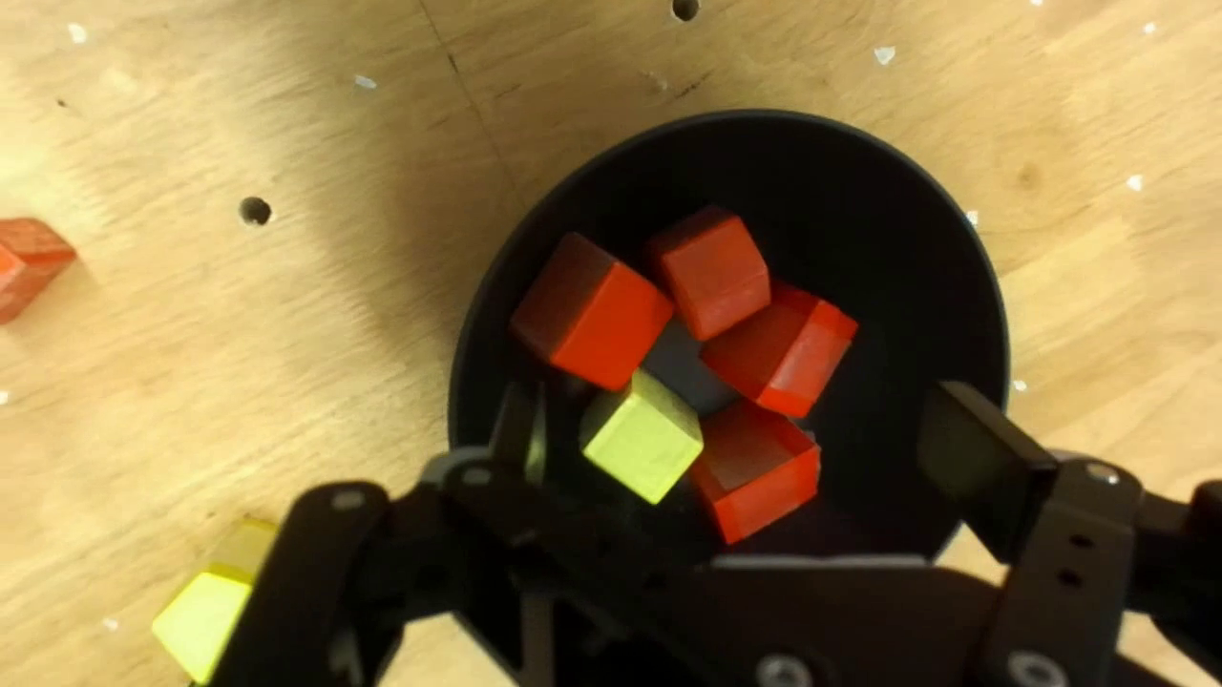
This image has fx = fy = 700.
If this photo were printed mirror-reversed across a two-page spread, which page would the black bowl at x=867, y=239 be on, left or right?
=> left
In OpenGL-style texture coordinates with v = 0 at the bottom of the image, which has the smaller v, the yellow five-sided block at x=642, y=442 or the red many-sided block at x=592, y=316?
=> the yellow five-sided block
